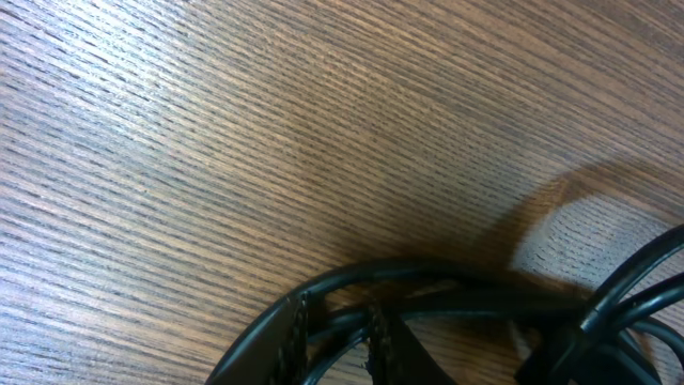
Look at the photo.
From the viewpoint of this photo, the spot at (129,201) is 0.090 metres away.
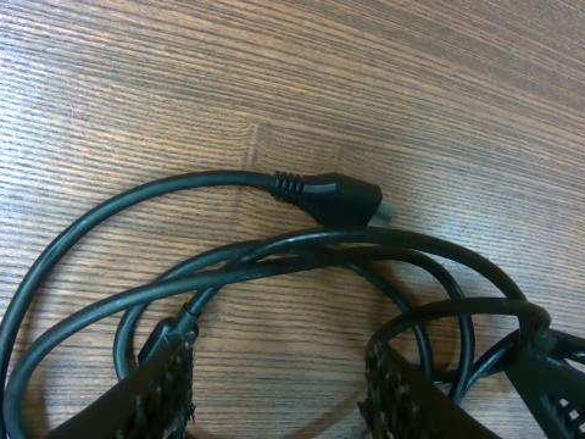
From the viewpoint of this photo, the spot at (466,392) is 0.191 metres away.
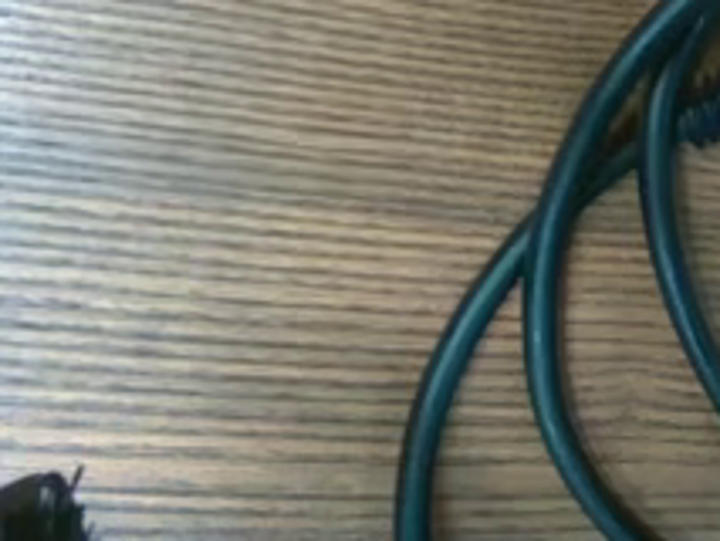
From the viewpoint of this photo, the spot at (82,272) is 0.174 metres away.
